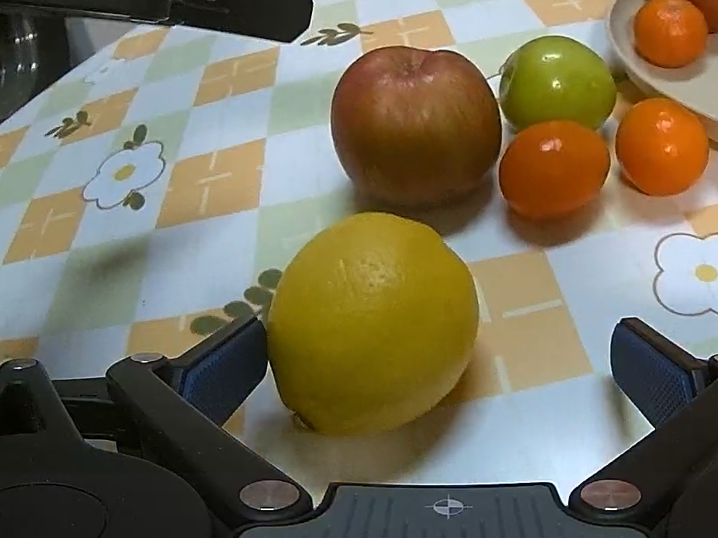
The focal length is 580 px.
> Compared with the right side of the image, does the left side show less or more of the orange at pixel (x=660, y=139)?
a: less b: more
a
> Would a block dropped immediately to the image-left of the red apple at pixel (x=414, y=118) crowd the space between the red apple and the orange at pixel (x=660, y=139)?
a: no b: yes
a
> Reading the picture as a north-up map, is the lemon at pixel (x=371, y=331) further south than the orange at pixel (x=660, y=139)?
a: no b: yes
b
